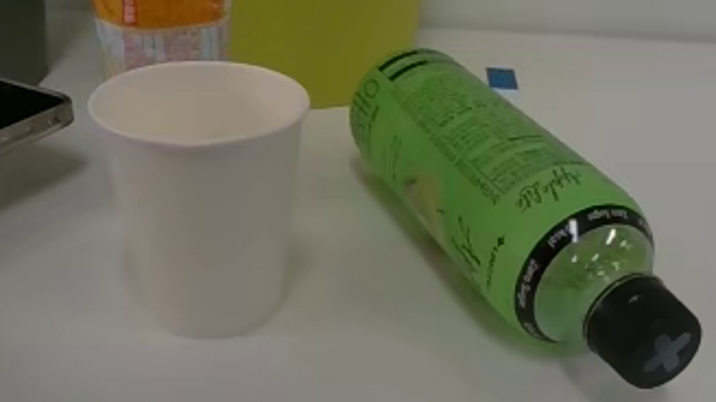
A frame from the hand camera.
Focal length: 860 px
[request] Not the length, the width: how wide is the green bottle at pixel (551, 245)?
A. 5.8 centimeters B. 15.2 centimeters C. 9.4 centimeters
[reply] A.
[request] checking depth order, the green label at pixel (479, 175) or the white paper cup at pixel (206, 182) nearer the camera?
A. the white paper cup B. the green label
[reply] A.
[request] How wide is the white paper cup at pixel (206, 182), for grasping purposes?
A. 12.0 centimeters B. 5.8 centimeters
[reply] B.
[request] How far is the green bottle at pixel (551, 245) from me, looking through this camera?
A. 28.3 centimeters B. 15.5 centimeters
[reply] A.
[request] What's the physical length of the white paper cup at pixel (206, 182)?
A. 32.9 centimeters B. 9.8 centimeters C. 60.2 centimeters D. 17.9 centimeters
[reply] B.
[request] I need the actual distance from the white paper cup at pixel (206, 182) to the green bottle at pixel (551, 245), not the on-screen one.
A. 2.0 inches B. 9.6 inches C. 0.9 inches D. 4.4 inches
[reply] D.
